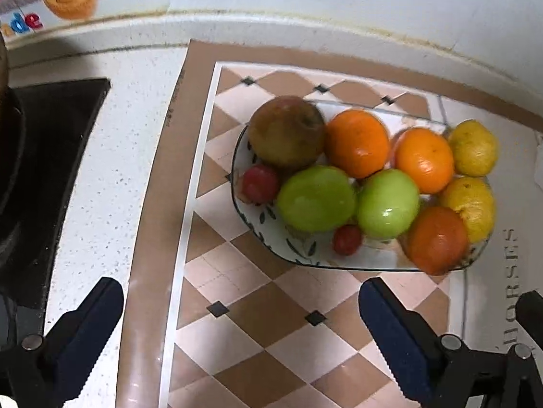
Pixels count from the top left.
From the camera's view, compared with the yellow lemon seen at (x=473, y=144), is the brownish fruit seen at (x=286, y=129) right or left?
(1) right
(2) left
2

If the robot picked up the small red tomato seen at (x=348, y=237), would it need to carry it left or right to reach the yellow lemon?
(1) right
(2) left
1

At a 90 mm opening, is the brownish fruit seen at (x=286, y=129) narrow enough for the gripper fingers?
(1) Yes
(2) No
1

